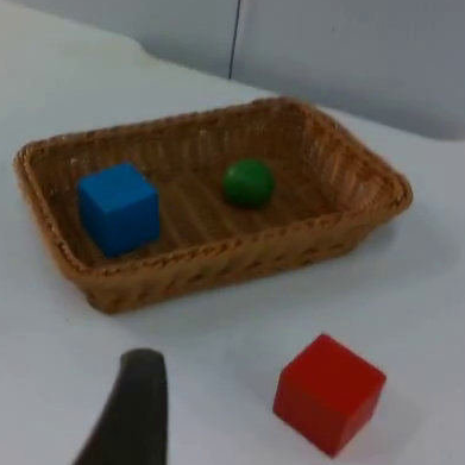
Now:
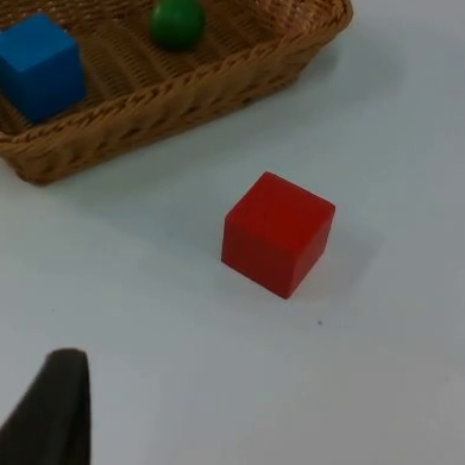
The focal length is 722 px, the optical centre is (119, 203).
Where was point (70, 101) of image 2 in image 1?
[144, 242]
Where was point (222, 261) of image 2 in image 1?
[274, 412]
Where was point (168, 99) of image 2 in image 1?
[236, 253]
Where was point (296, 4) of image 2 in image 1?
[360, 182]
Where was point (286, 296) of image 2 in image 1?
[332, 456]
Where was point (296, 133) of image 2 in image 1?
[351, 299]
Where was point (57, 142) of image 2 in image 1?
[132, 279]
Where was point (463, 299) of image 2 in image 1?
out of view
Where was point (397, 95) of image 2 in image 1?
[450, 276]
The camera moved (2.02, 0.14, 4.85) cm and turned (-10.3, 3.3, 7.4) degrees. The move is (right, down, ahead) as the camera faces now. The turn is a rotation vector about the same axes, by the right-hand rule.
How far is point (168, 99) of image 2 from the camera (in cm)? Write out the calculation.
Match in image 1: (236, 253)
Lens distortion: small
With the camera's turn undone = (236, 253) rotated by (10.3, -3.3, -7.4) degrees = (191, 110)
Disparity in x = 191 - 168 = 23 px
Pixels from centre = 191 - 119 = 72 px
Depth = (focal length * move right - pixels from centre * move ahead) / disparity = (722 * 2.02 - 72 * 4.85) / 23 = (1458.44 - 349.2) / 23 = 1109.24 / 23 = 48.2 cm
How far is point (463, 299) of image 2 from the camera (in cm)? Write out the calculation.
Match in image 1: out of view, so can't triangulate
Depth: about 44.9 cm
